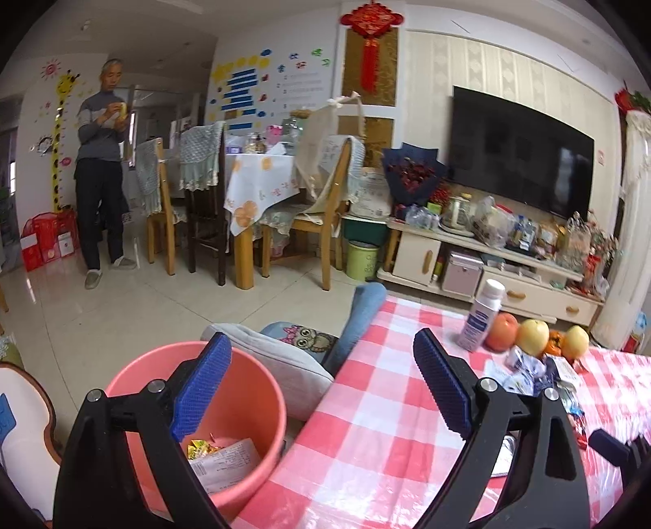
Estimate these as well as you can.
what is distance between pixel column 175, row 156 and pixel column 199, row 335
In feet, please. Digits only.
3.6

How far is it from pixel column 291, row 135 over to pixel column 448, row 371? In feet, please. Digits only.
4.6

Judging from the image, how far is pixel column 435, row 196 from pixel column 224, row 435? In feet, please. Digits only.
5.3

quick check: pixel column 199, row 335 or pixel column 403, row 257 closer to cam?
pixel column 199, row 335

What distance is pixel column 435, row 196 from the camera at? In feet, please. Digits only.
4.8

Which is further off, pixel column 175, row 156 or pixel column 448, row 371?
pixel column 175, row 156

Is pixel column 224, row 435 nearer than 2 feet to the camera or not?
yes

